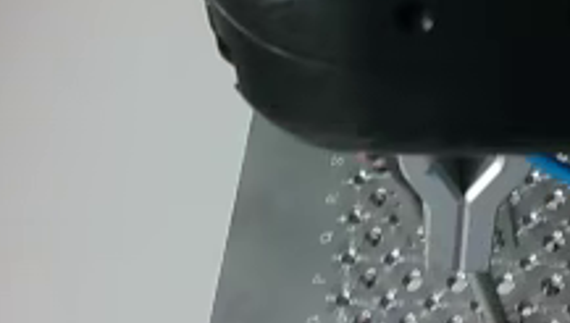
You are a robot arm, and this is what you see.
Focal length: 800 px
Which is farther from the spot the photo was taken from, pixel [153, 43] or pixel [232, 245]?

pixel [153, 43]

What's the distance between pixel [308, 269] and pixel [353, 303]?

1.1 inches

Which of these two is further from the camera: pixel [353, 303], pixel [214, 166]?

pixel [214, 166]

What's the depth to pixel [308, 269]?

14.4 inches

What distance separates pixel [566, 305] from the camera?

12.5 inches

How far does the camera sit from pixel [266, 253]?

14.9 inches

